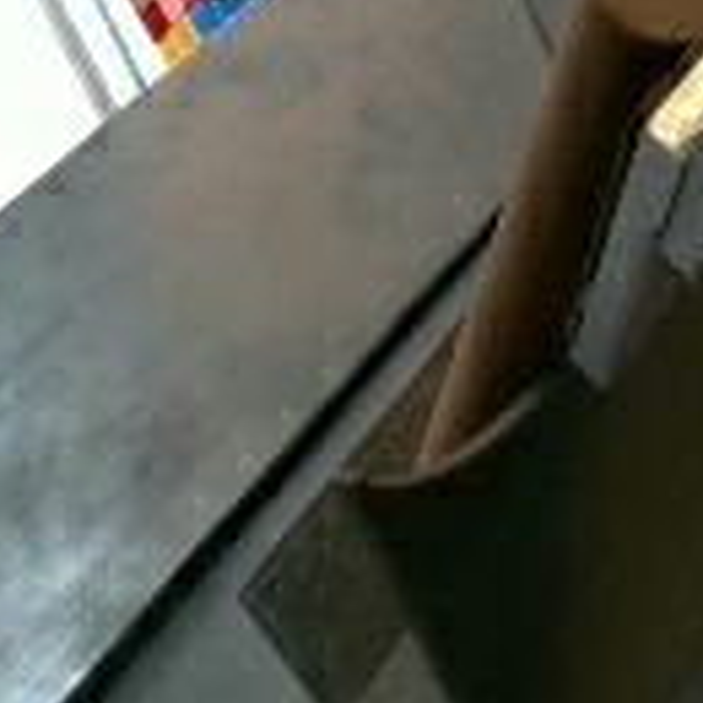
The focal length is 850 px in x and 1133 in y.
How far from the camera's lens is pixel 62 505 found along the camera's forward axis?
0.372 m

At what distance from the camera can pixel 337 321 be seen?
41.4 cm

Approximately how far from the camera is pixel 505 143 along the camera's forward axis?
46.9 centimetres

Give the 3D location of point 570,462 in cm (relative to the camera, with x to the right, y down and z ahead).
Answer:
(4.2, 1.6, 16.4)

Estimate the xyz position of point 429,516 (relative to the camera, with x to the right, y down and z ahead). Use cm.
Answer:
(1.4, 2.1, 14.7)

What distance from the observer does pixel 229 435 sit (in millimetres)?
386

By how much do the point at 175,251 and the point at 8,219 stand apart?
9.5 centimetres

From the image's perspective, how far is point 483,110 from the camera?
0.480m

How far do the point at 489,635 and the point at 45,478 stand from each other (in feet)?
0.902

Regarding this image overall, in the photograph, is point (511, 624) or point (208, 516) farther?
point (208, 516)

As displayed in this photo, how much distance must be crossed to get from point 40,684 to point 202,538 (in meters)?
0.075

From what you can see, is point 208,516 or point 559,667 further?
point 208,516

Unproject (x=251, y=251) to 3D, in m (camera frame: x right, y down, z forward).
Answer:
(-0.051, -0.039, 0.435)

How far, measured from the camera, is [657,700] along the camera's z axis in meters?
0.176

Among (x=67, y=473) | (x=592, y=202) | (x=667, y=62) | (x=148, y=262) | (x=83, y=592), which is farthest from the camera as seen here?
(x=148, y=262)

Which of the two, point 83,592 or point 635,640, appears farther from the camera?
point 83,592

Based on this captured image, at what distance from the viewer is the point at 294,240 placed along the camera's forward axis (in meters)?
0.438

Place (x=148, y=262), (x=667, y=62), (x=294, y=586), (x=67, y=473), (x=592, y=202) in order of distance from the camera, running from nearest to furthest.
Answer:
(x=667, y=62), (x=592, y=202), (x=294, y=586), (x=67, y=473), (x=148, y=262)

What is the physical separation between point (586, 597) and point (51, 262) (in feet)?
1.123

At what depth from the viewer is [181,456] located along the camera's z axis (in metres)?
0.382

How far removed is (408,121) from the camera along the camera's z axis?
47.7 cm

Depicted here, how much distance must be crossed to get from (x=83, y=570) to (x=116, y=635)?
2.8 cm

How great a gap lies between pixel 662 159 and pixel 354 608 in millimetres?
149
